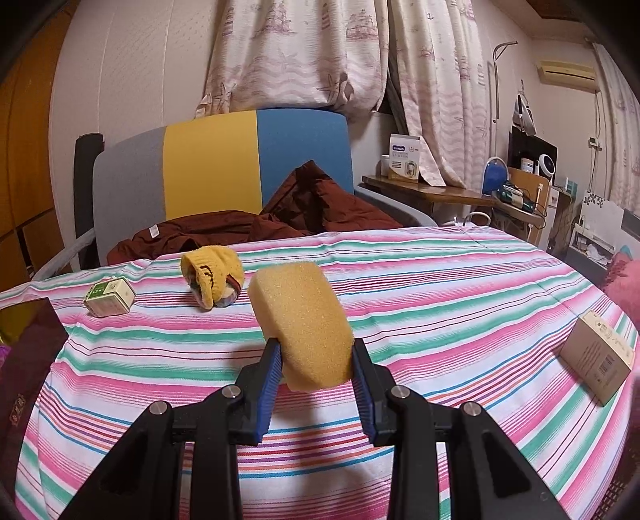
Not the pixel distance, the real one: how far is the yellow sponge at pixel (304,324) from the striped tablecloth at pixel (440,288)?
9.4 inches

Distance of the striped tablecloth at pixel (440,288) from camera < 5 inches? (yes/no)
no

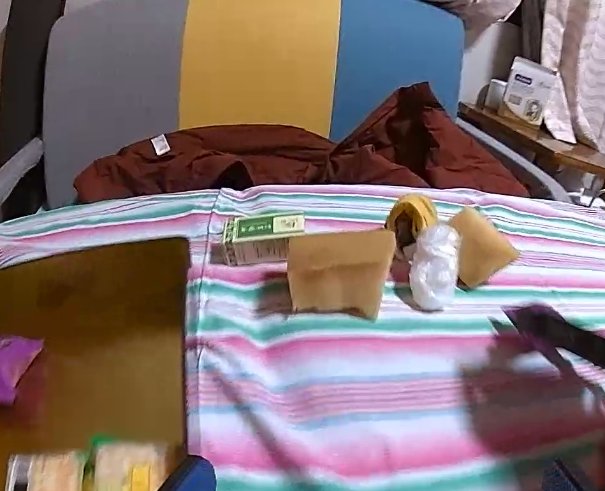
Not the pixel distance, the real one: how far is the small green box at pixel (262,238) from the gold tin at pixel (60,279)?
6.9 inches

Distance of the spot at (573,188) from camera < 20 inches? (yes/no)
no

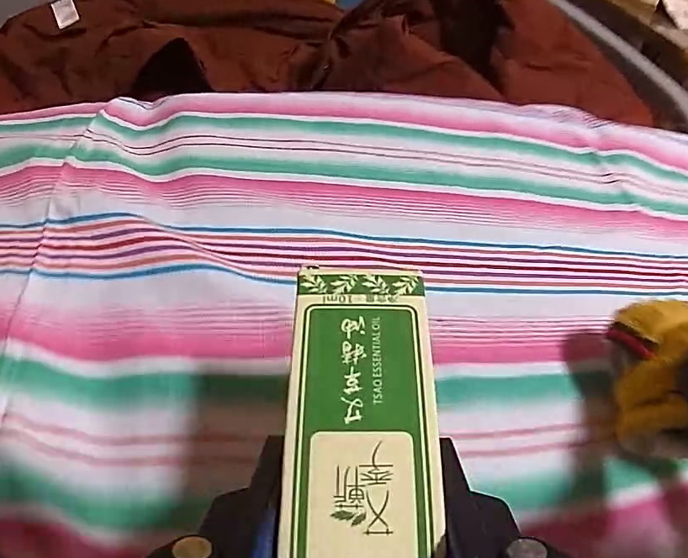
Not the pixel distance, the real one: how far is the striped cloth at pixel (443,201) from the spot at (113,293)?
6.9 inches

Distance of the striped cloth at pixel (443,201) from camera < 20 inches? (yes/no)
yes

